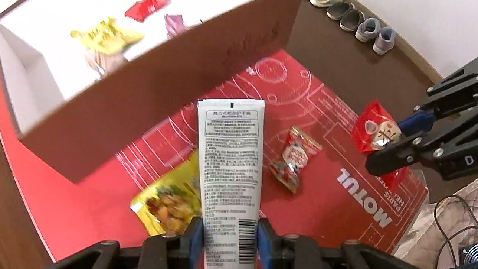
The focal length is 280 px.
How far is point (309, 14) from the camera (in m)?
1.464
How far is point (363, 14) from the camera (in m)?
1.418
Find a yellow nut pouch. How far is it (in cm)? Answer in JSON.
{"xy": [167, 205], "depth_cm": 26.5}
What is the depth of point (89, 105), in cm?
20.6
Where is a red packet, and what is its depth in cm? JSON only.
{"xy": [376, 128], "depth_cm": 19.2}
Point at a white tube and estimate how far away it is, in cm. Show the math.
Location: (231, 125)
Endpoints: (201, 199), (259, 199)
Size in the image = 259 - 201 = 58 px
Actual size ≈ 3.3 cm
Distance = focal length * actual size / size in the image = 280 * 3.3 / 58 = 15.9 cm
